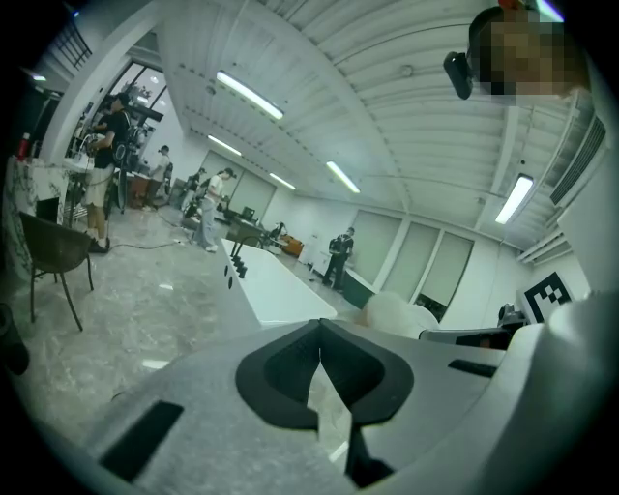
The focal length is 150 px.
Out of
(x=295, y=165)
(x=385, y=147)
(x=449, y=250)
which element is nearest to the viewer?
(x=385, y=147)

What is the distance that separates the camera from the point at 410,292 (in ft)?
10.22

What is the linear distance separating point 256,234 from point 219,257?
1.30 m

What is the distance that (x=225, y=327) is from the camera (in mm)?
981

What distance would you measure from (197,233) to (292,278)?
2359mm

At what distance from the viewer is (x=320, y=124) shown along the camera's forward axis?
209.4 cm

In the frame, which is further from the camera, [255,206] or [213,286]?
[255,206]

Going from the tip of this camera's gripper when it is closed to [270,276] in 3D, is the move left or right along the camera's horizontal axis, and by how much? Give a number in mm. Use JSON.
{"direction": "left", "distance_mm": 416}

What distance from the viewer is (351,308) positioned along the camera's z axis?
9.685ft

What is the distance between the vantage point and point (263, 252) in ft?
6.47

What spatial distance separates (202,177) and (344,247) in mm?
5689

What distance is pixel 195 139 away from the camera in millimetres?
3687

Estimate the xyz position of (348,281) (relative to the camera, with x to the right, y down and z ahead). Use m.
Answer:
(0.799, 0.783, 3.322)

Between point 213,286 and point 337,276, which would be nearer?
point 213,286

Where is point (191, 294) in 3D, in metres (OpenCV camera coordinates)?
(-1.271, 0.476, 1.212)

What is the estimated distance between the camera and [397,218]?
146.77 inches

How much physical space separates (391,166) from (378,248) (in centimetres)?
224.7

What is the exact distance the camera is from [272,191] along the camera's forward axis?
518.8 centimetres

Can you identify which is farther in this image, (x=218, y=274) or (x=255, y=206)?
(x=255, y=206)

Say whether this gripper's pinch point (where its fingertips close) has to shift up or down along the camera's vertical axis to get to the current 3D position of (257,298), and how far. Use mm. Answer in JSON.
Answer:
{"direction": "down", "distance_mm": 264}

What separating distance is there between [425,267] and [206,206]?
4841 mm

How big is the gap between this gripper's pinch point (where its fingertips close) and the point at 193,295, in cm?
173.4

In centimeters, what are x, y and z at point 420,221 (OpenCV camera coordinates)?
(274.5, -68.9, 329.8)

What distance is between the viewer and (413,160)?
6.392 ft

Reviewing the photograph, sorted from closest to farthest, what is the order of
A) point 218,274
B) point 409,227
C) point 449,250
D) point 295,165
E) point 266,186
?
1. point 218,274
2. point 449,250
3. point 409,227
4. point 295,165
5. point 266,186

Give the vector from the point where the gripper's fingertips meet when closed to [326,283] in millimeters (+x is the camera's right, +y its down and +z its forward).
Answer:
(322, 920, 3833)

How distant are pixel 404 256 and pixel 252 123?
16.278 ft
